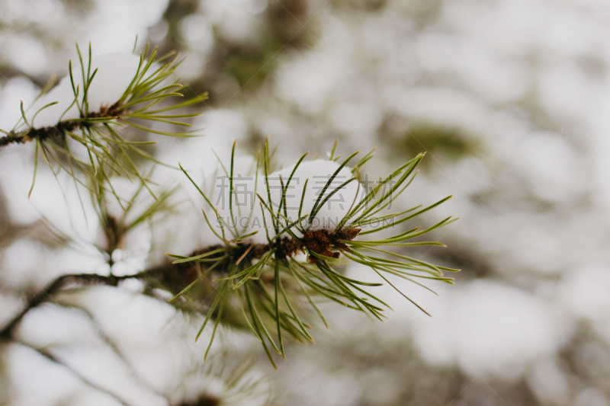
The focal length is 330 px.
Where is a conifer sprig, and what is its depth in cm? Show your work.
Pixel: (322, 271)
Edges: (173, 298), (454, 218)
Apparent span = √((454 - 173)² + (298 - 218)²) = 292 px
Real span ≈ 12.0 cm
Depth = focal length × real span / apparent span = 330 × 12.0 / 292 = 13.6 cm
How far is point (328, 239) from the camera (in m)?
0.12
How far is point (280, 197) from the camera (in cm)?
12.7
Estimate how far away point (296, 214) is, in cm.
12.6
